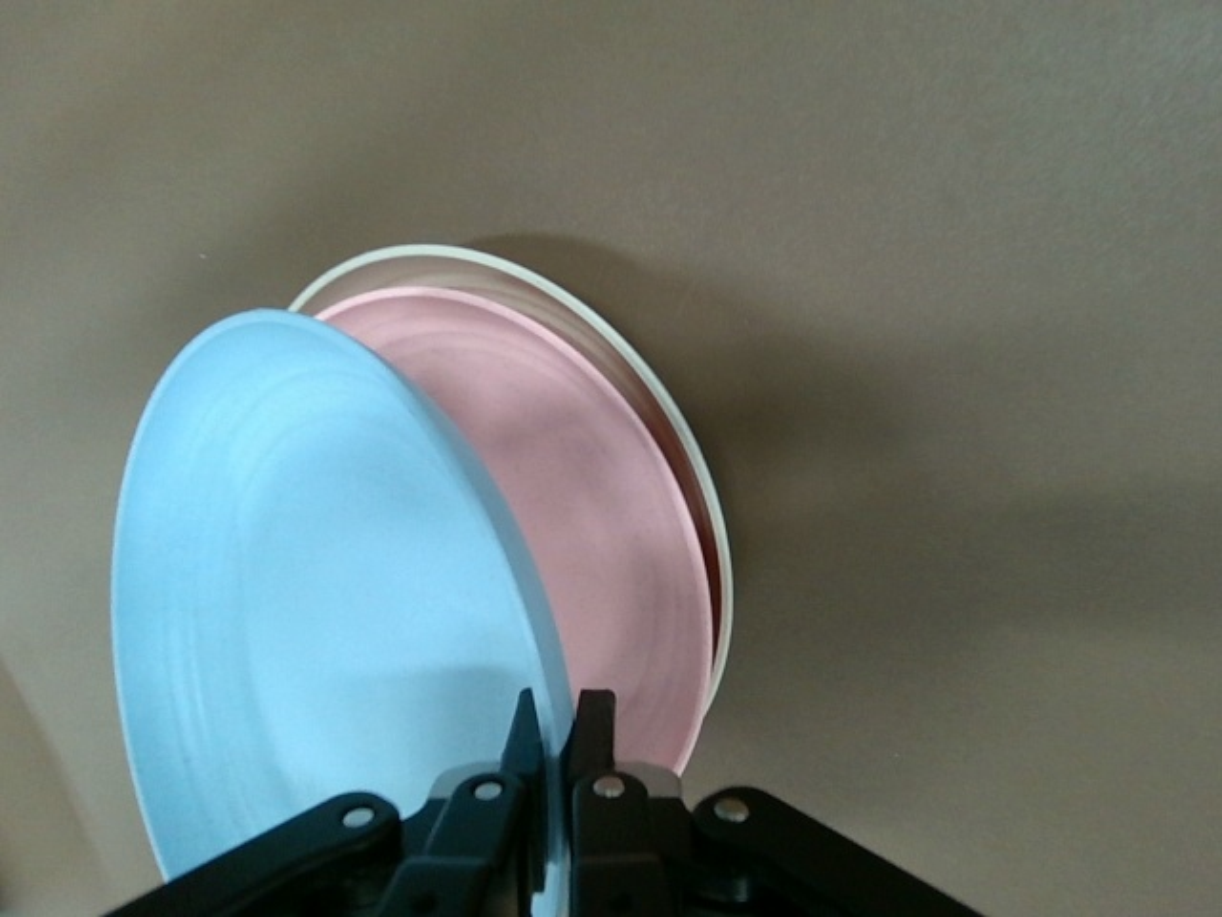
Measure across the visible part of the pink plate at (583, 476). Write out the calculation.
Real size ≈ 14.8 cm
Edge pixels: (425, 287), (705, 700)
Size in the image = √((705 − 425)² + (700 − 287)²) = 499 px
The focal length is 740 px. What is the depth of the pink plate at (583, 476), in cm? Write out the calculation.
Distance from the camera = focal length × real size ÷ size in the image = 740 × 14.8 ÷ 499 = 21.9 cm
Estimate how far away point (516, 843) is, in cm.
10.6
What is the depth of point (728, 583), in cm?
20.8
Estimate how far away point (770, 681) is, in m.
0.226
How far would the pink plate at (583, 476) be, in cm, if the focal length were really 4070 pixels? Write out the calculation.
Distance from the camera = focal length × real size ÷ size in the image = 4070 × 14.8 ÷ 499 = 120.7 cm
